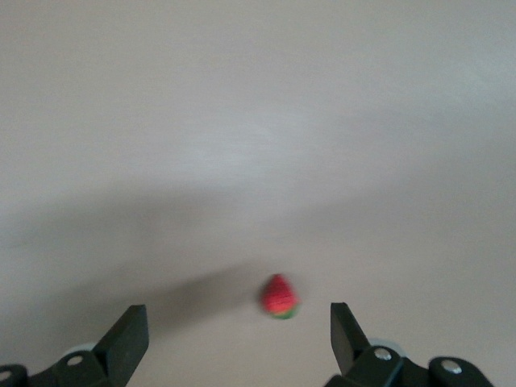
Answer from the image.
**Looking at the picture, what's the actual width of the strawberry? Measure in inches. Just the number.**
1.3

